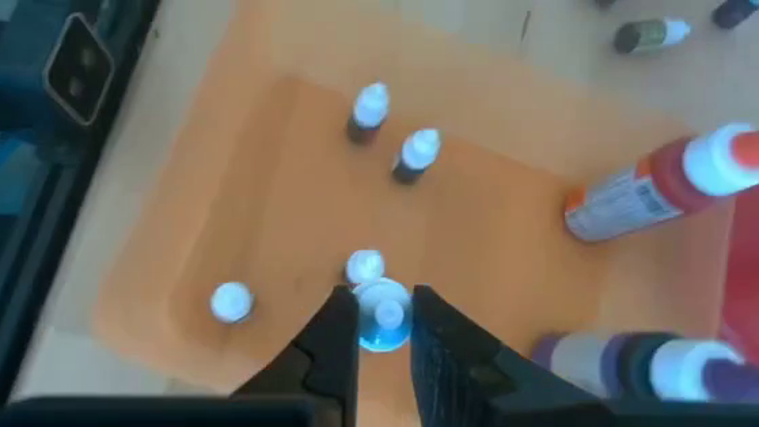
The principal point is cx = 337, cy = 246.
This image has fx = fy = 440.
Determine the 3D coordinates of the bottle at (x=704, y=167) in the camera frame, defined as x right, y up, z backward, and express them in centimeters. -> (15.5, 3.2, -18.3)
